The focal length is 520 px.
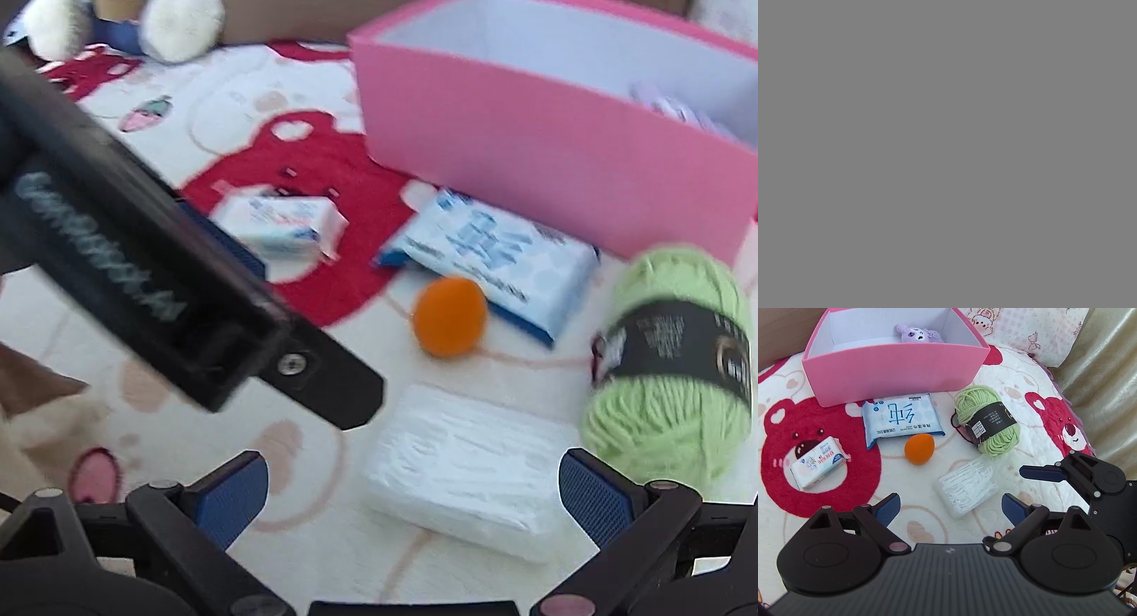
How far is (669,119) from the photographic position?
231 mm

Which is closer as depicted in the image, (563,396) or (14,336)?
(563,396)

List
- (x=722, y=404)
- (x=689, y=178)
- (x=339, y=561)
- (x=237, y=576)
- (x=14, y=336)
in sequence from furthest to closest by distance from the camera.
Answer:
1. (x=14, y=336)
2. (x=689, y=178)
3. (x=339, y=561)
4. (x=722, y=404)
5. (x=237, y=576)

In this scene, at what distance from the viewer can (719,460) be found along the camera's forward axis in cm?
17.5

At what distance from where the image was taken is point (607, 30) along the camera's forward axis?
0.389 meters

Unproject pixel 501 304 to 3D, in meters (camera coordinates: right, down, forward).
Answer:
(0.069, -0.002, 0.289)

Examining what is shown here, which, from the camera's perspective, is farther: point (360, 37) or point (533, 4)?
point (533, 4)

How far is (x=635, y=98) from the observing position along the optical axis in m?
0.418

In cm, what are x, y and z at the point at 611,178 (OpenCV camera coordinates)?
(13.6, -7.9, 28.2)

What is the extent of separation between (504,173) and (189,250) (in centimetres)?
28.8

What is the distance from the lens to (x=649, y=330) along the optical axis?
20.6 centimetres

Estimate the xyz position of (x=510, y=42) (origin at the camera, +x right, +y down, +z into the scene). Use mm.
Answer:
(127, -268, 464)

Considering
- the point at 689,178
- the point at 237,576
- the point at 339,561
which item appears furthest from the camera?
the point at 689,178

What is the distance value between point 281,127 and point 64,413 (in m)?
0.336

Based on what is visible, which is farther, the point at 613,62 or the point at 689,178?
the point at 613,62

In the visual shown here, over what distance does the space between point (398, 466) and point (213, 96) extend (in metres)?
0.512

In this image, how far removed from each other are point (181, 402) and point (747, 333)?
0.297m

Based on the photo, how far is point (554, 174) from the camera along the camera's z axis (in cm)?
30.8

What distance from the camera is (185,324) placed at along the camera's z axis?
0.087 m

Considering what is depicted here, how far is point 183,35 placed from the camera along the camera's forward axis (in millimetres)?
619

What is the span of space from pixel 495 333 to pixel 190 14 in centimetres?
61.5

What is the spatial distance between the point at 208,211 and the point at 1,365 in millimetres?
219

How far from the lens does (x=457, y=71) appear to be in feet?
0.983
